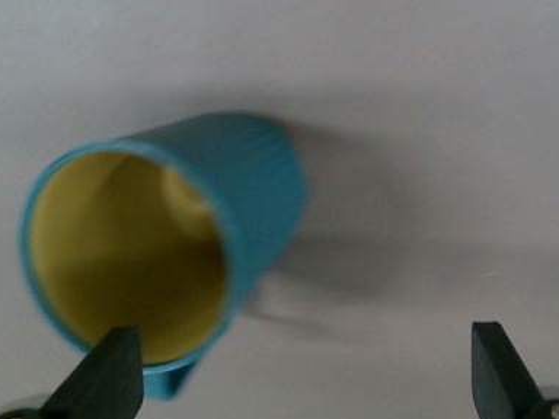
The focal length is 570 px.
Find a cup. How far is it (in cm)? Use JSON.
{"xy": [152, 229], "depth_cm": 26.6}
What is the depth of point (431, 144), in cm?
25.6
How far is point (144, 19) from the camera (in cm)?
27.2
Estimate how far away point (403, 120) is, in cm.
25.6
